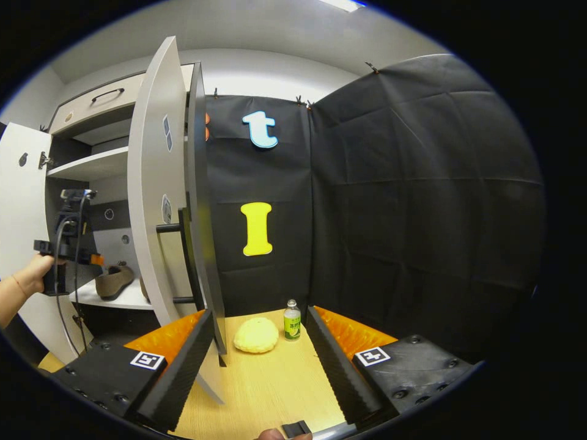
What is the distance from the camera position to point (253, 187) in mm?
1058

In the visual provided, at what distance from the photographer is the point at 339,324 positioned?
4.31 inches

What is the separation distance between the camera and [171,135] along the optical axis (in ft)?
0.79

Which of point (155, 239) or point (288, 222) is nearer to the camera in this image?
point (155, 239)

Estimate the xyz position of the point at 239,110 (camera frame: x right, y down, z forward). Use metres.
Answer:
(-0.297, -0.769, 1.002)

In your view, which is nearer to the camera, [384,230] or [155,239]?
[155,239]

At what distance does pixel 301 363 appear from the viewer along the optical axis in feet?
1.72

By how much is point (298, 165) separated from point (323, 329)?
3.807 feet

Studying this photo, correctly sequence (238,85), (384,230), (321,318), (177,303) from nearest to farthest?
(321,318), (177,303), (384,230), (238,85)

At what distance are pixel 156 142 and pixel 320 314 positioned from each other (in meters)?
0.26

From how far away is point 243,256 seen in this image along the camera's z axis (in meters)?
1.05

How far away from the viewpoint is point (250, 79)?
1.04m

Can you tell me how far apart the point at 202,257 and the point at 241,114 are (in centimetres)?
104.4

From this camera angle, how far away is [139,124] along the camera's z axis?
0.12 m

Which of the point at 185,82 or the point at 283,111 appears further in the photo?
the point at 283,111

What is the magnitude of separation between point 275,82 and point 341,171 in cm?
94.2

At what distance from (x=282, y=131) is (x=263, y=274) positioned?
3.304 ft

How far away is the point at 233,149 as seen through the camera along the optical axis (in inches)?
39.13

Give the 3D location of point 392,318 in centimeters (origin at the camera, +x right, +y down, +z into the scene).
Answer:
(48.8, 50.4, 72.7)

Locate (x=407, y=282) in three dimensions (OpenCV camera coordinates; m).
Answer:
(0.493, 0.284, 0.687)

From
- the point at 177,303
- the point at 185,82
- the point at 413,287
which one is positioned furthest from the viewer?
the point at 413,287

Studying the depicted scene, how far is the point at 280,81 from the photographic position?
1136 millimetres

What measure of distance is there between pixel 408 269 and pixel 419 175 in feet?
1.37
